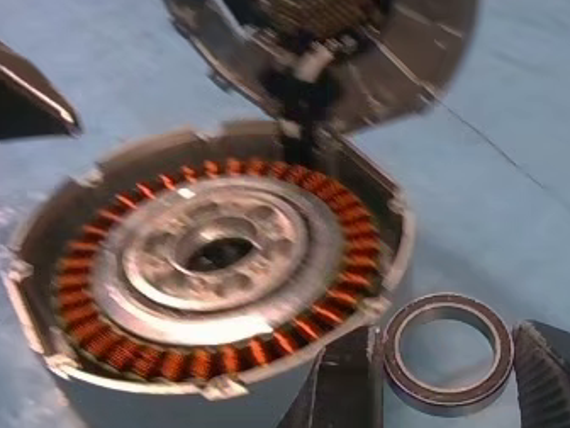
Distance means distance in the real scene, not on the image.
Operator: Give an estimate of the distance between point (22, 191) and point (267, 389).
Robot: 14.2 centimetres
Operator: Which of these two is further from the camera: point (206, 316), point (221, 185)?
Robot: Farther: point (221, 185)
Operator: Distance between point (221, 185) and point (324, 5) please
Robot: Close to 5.5 centimetres.
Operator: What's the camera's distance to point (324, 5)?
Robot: Close to 16.4 centimetres.
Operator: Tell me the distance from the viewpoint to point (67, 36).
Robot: It's about 32.4 centimetres away.
